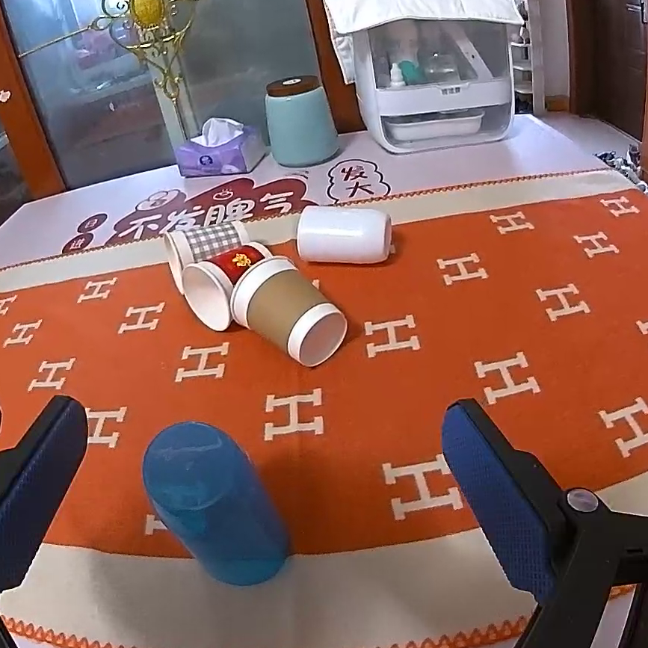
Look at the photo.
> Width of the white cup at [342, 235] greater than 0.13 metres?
nope
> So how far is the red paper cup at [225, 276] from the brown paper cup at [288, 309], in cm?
~8.3 centimetres
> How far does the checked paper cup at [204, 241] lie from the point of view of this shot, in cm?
49.5 centimetres from the camera.
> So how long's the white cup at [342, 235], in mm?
About 100 millimetres, I think.
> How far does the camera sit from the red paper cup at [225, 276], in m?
That's 0.431 metres.
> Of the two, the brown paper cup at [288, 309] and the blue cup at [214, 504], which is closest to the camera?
It's the blue cup.
